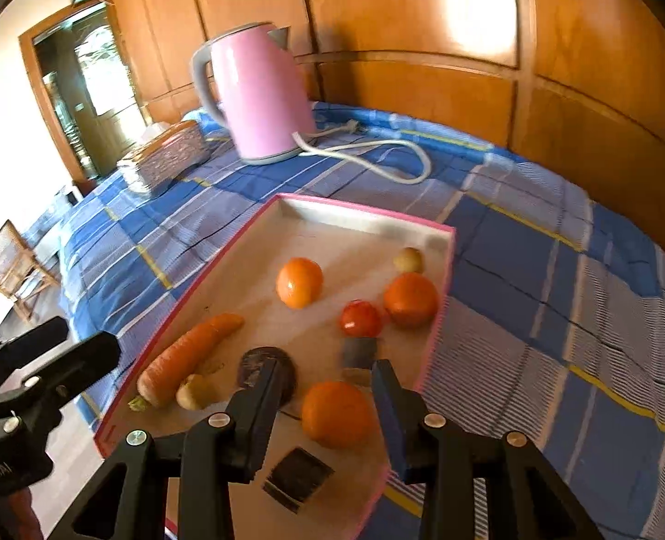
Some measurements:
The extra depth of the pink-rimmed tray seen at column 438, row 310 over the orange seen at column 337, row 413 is 4.7 cm.
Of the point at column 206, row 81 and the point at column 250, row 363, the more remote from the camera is the point at column 206, row 81.
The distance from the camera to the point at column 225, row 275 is 24.8 cm.
